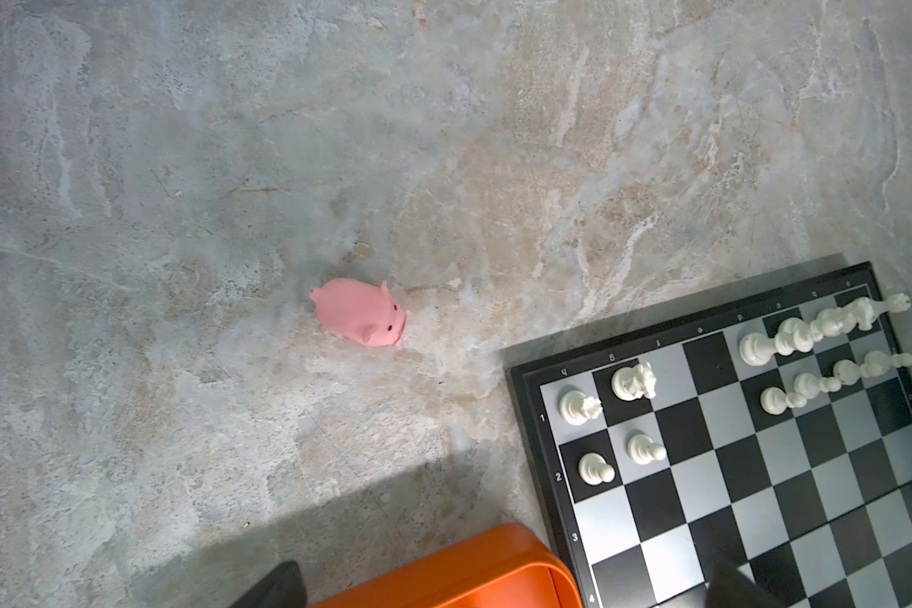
Tell me: does a rightward step of the gripper take it toward the pink pig toy?
[A] No
[B] Yes
Answer: [A]
Going by the image alone, is the pink pig toy on the right or the left of the white pawn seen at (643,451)?
[A] right
[B] left
Answer: [B]
Can you tell me whether moving the gripper 0.08 meters forward would bring its fingertips beyond the pink pig toy?
[A] No
[B] Yes
Answer: [A]
Compared to the pink pig toy, is the white pawn down or up on screen?
[A] up
[B] down
Answer: [B]
Would a 0.2 meters forward shift leave the gripper's fingertips beyond the white pawn?
[A] Yes
[B] No
Answer: [A]
